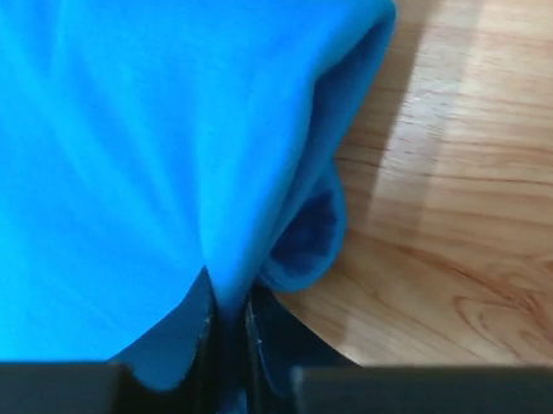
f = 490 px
Point <296, 118> and point <354, 262>: which is further from the camera?
Answer:
Given point <296, 118> and point <354, 262>, the farther one from the lens is point <354, 262>.
Point <120, 10> and point <286, 337>: which is further from the camera?
Answer:
Given point <120, 10> and point <286, 337>, the farther one from the lens is point <120, 10>.
Tell me how far into the scene point <141, 74> sits, measured from the camera. (in metres)
Answer:
Point <141, 74> is at a depth of 0.130 meters.
